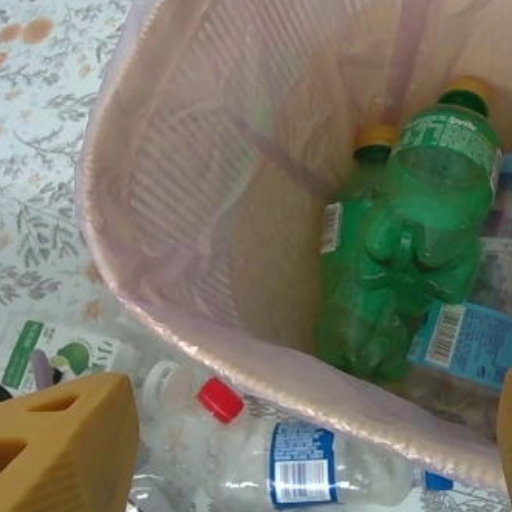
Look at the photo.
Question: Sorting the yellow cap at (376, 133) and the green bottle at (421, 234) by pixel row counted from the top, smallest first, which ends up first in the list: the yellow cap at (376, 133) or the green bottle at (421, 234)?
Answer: the yellow cap

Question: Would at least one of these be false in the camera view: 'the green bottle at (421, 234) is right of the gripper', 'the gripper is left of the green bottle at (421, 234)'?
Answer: no

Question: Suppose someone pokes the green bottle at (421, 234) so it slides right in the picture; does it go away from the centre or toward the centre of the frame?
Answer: away from the centre

